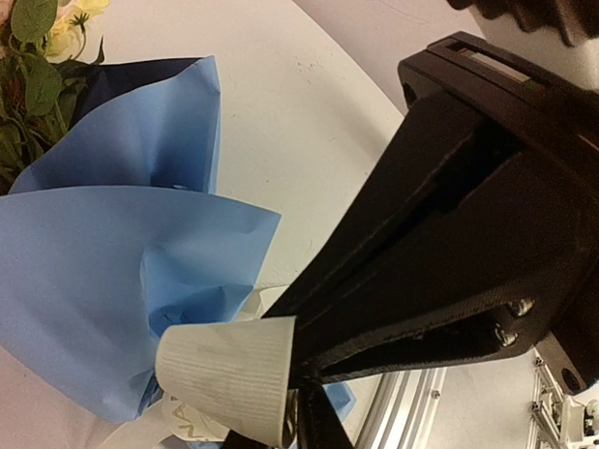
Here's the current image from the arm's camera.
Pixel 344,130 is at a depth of 430 millimeters.
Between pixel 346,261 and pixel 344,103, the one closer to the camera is pixel 346,261.
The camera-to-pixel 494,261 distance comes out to 46 millimeters.
